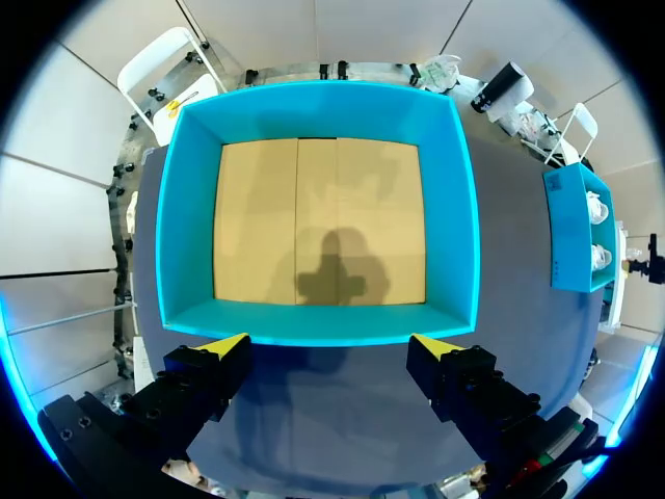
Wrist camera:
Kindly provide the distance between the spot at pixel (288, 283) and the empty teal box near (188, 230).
173 millimetres.
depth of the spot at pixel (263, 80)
1156 millimetres.
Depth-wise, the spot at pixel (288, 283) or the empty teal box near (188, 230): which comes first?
The empty teal box near (188, 230).
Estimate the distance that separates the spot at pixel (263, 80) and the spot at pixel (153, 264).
1511 millimetres.
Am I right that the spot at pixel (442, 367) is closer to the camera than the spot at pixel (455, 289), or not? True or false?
True.
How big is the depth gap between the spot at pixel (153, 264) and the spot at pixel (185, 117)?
134 millimetres.
